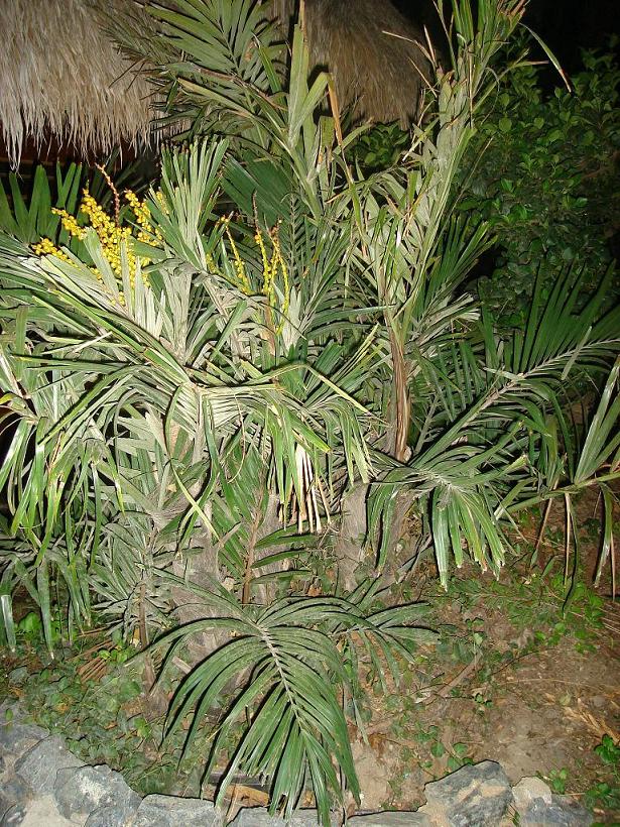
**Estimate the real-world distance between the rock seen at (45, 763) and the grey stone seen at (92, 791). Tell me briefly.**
Best guess: 0.19 m.

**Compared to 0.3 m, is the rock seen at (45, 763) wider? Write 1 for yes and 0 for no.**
0

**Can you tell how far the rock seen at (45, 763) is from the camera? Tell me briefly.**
Roughly 2.13 m from the viewpoint.

